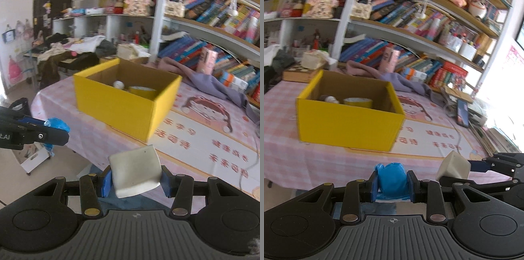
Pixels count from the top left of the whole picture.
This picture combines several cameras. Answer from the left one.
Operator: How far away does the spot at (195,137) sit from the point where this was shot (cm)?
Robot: 39 cm.
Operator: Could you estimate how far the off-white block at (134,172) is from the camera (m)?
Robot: 0.12 m.
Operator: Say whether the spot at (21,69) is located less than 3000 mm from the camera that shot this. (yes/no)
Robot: Yes.
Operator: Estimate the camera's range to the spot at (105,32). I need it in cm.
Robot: 92 cm.
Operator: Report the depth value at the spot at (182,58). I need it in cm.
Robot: 76 cm.
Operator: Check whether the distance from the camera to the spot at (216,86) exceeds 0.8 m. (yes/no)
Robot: No.
